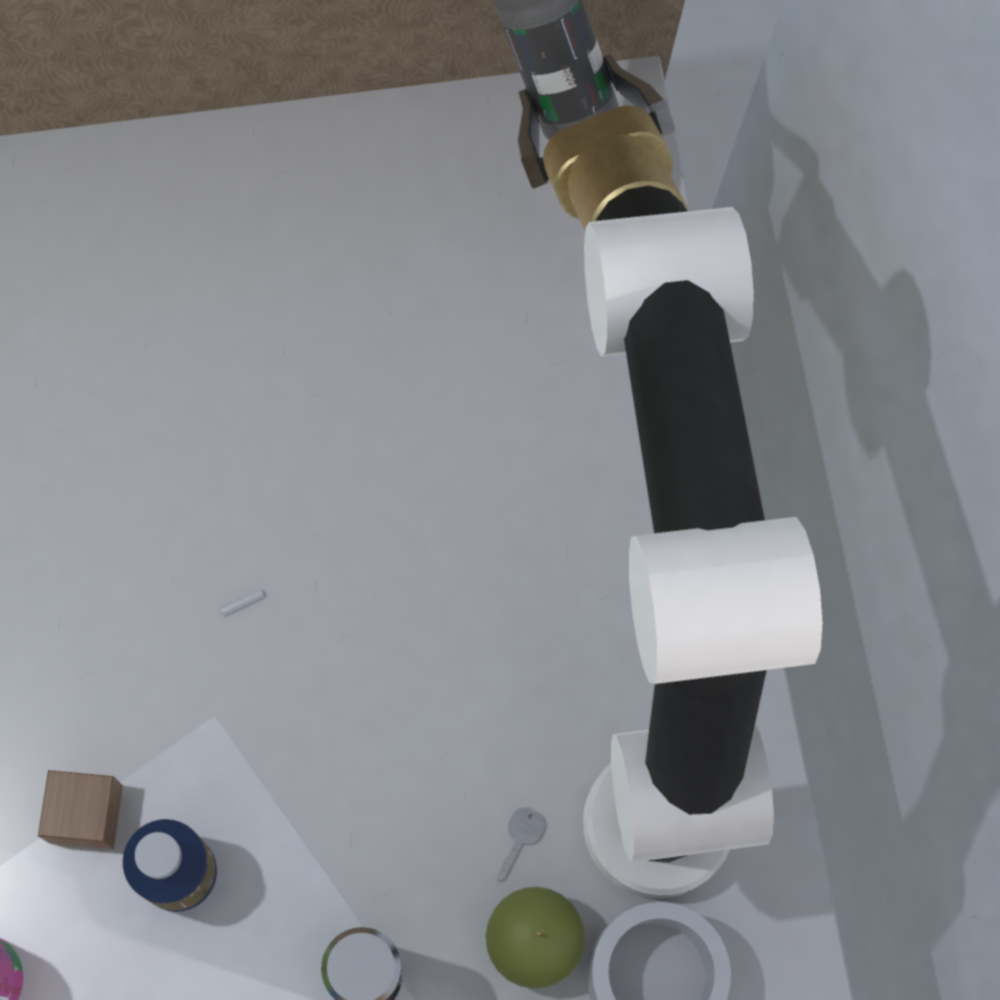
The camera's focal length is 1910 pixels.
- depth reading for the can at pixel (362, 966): 127 cm
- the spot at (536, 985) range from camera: 136 cm
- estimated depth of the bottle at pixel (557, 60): 140 cm
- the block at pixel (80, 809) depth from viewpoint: 137 cm
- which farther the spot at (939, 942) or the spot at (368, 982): The spot at (939, 942)
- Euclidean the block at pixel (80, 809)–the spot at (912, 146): 76 cm
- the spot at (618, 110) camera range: 133 cm
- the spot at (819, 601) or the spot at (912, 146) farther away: The spot at (912, 146)
